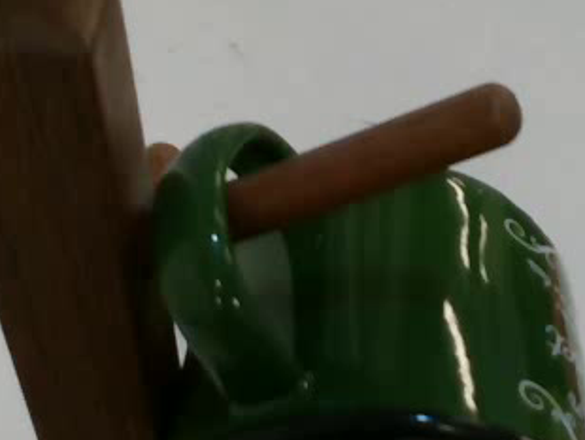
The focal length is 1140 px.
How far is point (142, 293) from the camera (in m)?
0.179
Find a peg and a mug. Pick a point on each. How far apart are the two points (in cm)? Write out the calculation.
Peg: at (372, 161), depth ≈ 16.0 cm
Mug: at (404, 346), depth ≈ 17.8 cm
Offset in the image plane ≈ 2.7 cm
Depth offset = 17.8 - 16.0 = 1.8 cm
Total distance = √(offset in the image plane² + depth offset²) = √(2.7² + 1.8²) = 3.2 cm
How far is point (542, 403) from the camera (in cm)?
18.2
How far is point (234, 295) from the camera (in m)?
0.164
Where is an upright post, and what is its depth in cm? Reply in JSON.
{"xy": [46, 193], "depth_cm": 15.6}
